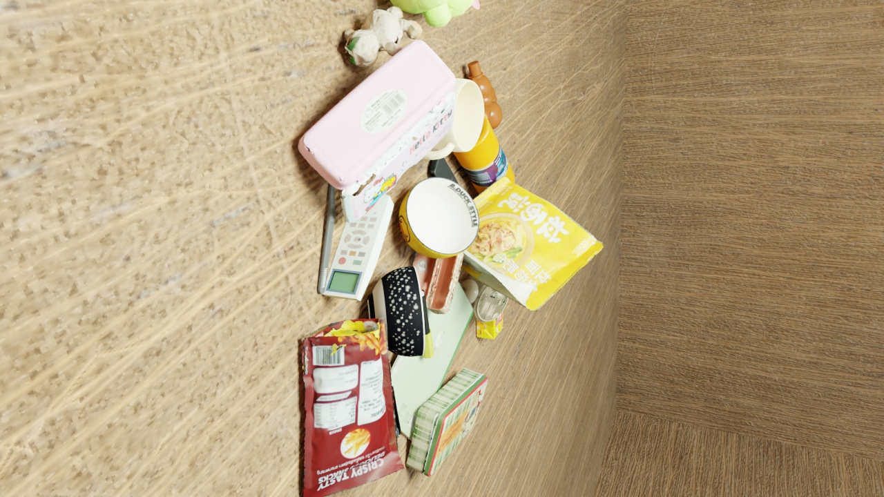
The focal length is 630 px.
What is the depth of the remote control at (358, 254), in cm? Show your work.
Edge pixels: (385, 195), (346, 298)
Physical size parallel to the image plane: about 13.6 cm
Size in the image = sqrt((385 - 346)^2 + (298 - 195)^2) = 110 px
Depth = focal length * physical size / size in the image = 630 * 13.6 / 110 = 77.9 cm
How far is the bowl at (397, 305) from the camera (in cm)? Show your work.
Edge pixels: (394, 269), (412, 356)
Physical size parallel to the image plane: about 11.8 cm
Size in the image = sqrt((412 - 394)^2 + (356 - 269)^2) = 89 px
Depth = focal length * physical size / size in the image = 630 * 11.8 / 89 = 83.5 cm
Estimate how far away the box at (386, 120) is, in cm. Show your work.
Edge pixels: (326, 181), (450, 69)
Physical size parallel to the image plane: about 19.3 cm
Size in the image = sqrt((450 - 326)^2 + (181 - 69)^2) = 167 px
Depth = focal length * physical size / size in the image = 630 * 19.3 / 167 = 72.8 cm
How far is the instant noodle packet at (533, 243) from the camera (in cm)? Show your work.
Edge pixels: (474, 198), (584, 266)
Physical size parallel to the image plane: about 20.8 cm
Size in the image = sqrt((584 - 474)^2 + (266 - 198)^2) = 129 px
Depth = focal length * physical size / size in the image = 630 * 20.8 / 129 = 101.6 cm
